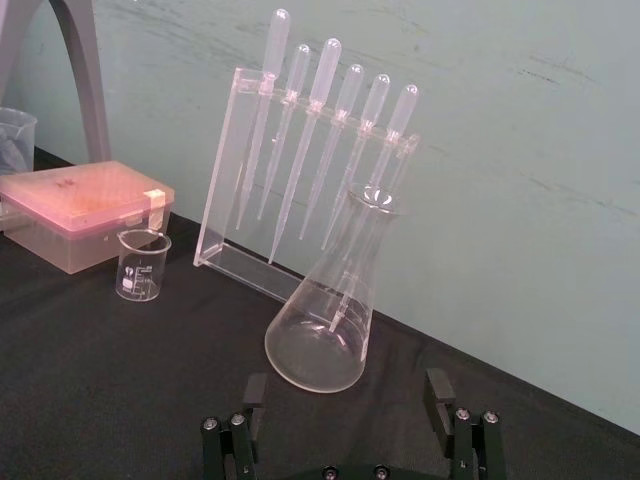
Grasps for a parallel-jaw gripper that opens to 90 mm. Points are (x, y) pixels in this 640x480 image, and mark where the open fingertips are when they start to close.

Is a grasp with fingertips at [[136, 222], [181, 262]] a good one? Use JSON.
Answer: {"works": false, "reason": "misses"}

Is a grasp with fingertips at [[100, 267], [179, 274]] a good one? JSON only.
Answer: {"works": true}

